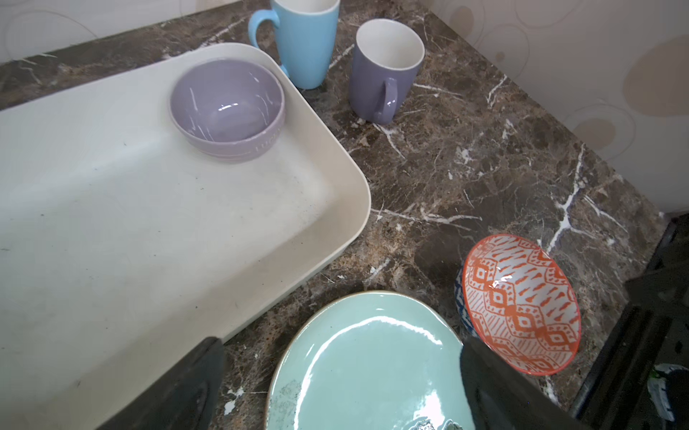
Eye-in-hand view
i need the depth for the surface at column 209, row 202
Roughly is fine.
approximately 27 cm

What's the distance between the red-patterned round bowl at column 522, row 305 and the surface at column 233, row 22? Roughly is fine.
approximately 56 cm

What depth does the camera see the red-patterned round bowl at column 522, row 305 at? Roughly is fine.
approximately 27 cm

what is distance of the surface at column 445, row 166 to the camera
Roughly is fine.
approximately 34 cm

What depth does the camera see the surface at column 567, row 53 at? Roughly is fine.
approximately 42 cm

